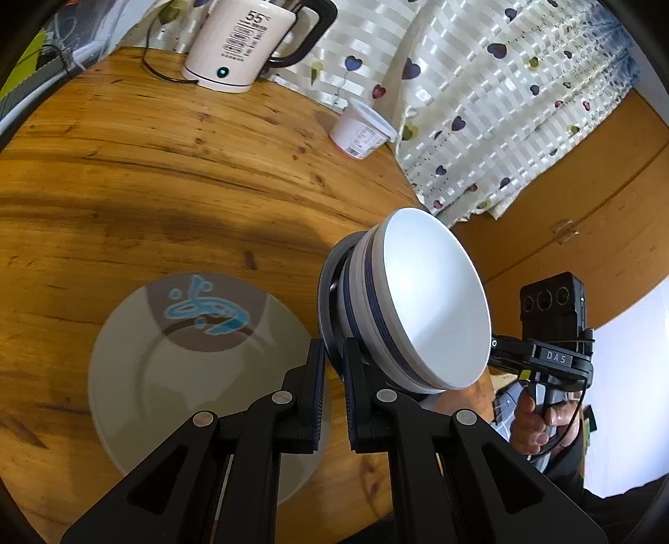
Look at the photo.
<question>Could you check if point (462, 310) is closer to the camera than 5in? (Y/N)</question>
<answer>N</answer>
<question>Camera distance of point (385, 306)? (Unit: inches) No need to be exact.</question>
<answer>4in</answer>
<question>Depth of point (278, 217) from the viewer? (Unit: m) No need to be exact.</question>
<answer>0.26m</answer>
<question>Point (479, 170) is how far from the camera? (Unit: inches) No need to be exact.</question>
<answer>33in</answer>
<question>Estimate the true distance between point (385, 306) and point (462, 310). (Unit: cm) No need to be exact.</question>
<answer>8cm</answer>
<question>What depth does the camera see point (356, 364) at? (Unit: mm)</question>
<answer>99mm</answer>
